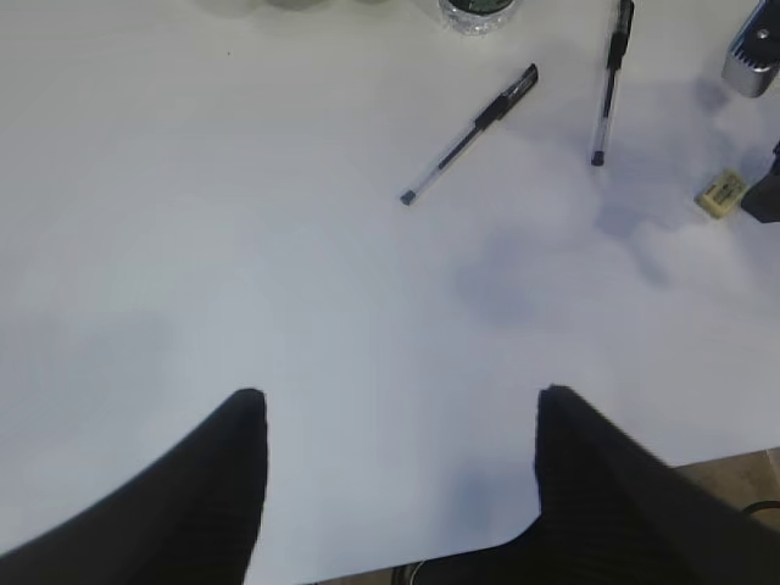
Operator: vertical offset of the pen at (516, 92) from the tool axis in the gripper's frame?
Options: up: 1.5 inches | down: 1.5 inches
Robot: up: 1.5 inches
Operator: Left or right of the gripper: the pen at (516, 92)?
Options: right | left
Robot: right
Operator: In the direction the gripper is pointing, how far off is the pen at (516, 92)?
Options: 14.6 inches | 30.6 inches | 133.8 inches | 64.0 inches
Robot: 14.6 inches
